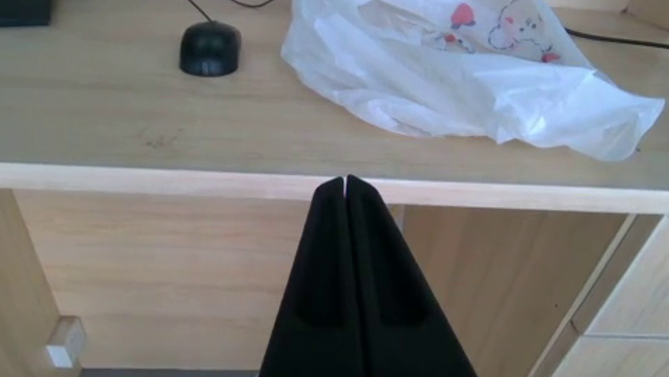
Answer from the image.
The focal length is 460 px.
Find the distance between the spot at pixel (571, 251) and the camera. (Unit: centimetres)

38.1 centimetres

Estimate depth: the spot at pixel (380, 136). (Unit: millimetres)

316 millimetres

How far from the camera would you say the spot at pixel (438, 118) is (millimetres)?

306 millimetres

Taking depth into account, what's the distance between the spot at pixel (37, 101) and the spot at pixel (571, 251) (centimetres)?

42.8 centimetres

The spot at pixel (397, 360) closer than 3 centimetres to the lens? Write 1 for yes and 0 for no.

0

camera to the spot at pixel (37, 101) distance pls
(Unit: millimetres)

322 millimetres

